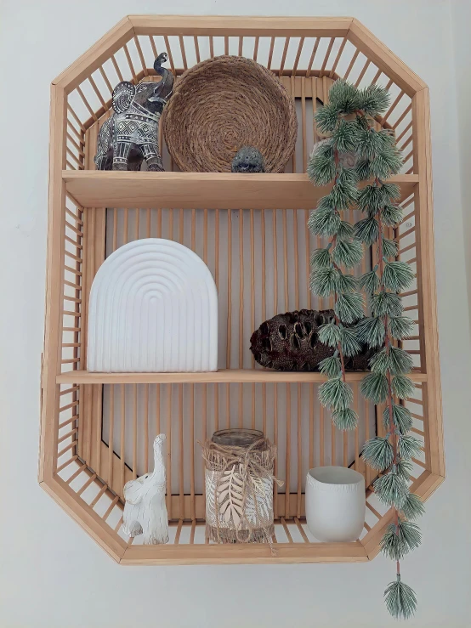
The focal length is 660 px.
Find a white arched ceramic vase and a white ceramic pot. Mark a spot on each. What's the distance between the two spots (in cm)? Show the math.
White arched ceramic vase: at (153, 311), depth ≈ 86.3 cm
White ceramic pot: at (335, 503), depth ≈ 80.7 cm
Difference in the image plane ≈ 33.1 cm
Depth difference = 86.3 - 80.7 = 5.6 cm
Total distance = √(difference in the image plane² + depth difference²) = √(33.1² + 5.6²) = 33.6 cm
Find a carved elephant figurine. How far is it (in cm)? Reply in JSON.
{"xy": [134, 124], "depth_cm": 84.2}
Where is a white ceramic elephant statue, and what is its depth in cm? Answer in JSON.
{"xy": [148, 502], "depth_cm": 80.7}
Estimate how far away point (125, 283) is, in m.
0.865
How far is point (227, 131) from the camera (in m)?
0.947
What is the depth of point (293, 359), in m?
0.828
